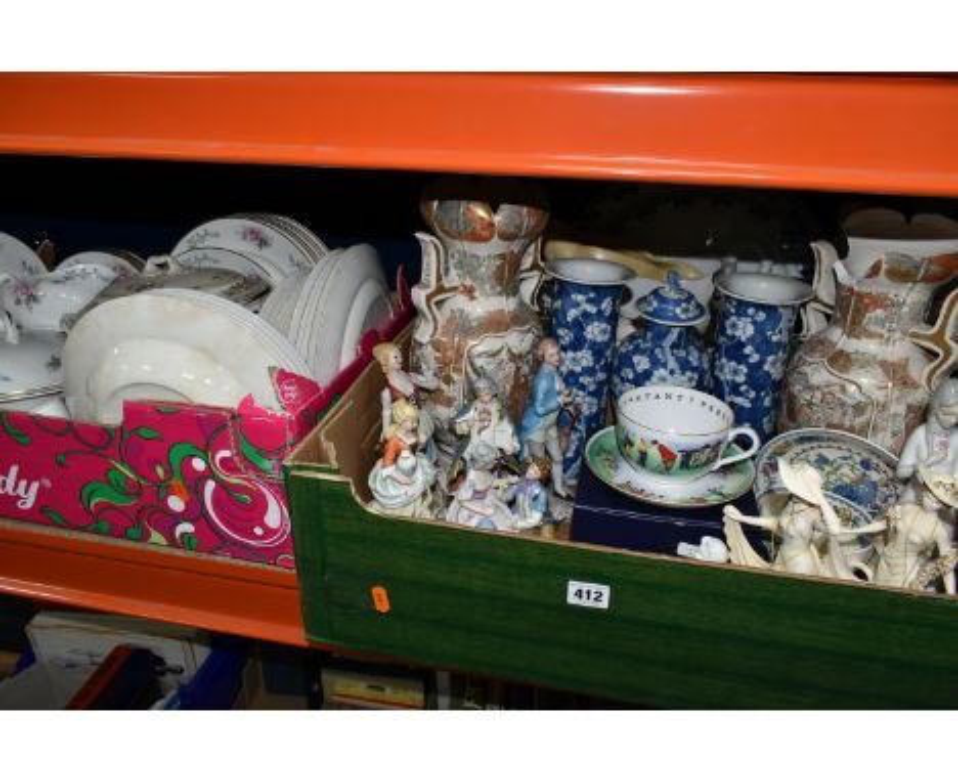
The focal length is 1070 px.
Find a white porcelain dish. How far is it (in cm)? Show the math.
Position in the image: (168, 355)
Endpoints: (64, 361), (299, 363)
Size in the image = sqrt((299 - 64)**2 + (363 - 361)**2) = 235 px
Real size ~ 22.8 cm
Distance = focal length * real size / size in the image = 1070 * 22.8 / 235 = 103.8 cm
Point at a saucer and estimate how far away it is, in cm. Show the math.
Position in the image: (662, 490)
Endpoints: (586, 463), (746, 492)
Size in the image = sqrt((746 - 586)**2 + (492 - 463)**2) = 163 px
Real size ~ 15.7 cm
Distance = focal length * real size / size in the image = 1070 * 15.7 / 163 = 103.1 cm
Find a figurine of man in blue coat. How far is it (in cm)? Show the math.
Position in the image: (545, 412)
Endpoints: (547, 338), (555, 492)
Size in the image = sqrt((555 - 547)**2 + (492 - 338)**2) = 154 px
Real size ~ 14.9 cm
Distance = focal length * real size / size in the image = 1070 * 14.9 / 154 = 103.5 cm
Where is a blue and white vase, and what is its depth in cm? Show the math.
Position in the image: (586, 342)
Endpoints: (574, 480), (588, 258)
Size in the image = sqrt((588 - 574)**2 + (480 - 258)**2) = 222 px
Real size ~ 22.9 cm
Distance = focal length * real size / size in the image = 1070 * 22.9 / 222 = 110.4 cm
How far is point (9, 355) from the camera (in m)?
1.139
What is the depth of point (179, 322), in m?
1.026
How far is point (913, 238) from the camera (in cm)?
101.5
